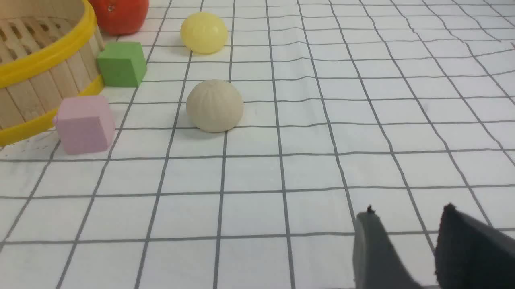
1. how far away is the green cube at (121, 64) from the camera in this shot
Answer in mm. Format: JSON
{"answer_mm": 368}
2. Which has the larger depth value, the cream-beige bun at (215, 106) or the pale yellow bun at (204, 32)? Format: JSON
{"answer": "pale yellow bun"}
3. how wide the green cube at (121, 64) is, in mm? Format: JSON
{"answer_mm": 50}
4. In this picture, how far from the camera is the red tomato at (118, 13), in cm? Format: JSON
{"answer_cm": 43.9}
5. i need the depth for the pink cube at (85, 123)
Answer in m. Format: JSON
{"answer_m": 0.293}
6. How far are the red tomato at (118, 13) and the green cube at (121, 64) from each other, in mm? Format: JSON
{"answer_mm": 109}
